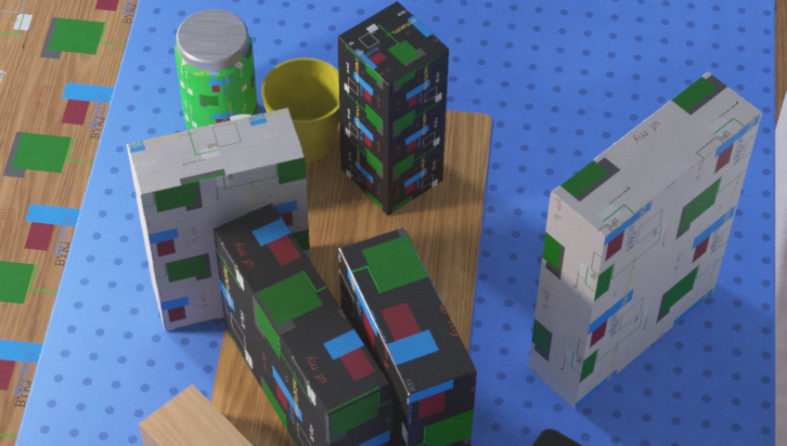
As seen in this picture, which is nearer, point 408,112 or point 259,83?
point 408,112

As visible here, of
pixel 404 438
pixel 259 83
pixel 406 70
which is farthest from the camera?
pixel 259 83

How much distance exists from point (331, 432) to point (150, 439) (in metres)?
0.198

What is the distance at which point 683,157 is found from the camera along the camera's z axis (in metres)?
1.518

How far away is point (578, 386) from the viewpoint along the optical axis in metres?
1.663

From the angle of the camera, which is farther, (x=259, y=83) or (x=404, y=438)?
(x=259, y=83)

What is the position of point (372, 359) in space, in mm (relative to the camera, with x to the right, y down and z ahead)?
(-18, 115, 1530)

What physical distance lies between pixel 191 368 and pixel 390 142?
28.6 centimetres

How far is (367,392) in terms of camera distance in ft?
4.958

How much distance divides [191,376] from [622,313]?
41.3cm

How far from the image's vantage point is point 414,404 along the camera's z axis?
148.9 centimetres

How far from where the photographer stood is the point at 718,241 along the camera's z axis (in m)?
1.685

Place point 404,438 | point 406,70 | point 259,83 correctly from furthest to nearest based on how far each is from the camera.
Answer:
1. point 259,83
2. point 406,70
3. point 404,438

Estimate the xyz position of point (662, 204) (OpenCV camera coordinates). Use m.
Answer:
(0.225, -0.015, 1.516)

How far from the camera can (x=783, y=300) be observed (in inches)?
86.00

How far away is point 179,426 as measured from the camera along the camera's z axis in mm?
1631

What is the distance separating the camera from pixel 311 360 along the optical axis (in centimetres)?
152.9

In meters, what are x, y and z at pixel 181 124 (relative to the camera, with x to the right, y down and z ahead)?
(-0.222, -0.102, 1.892)

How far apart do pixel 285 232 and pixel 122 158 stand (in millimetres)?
327

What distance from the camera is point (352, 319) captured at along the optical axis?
1.598 metres

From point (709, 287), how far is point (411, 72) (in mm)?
364

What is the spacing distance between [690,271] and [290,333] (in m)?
0.392
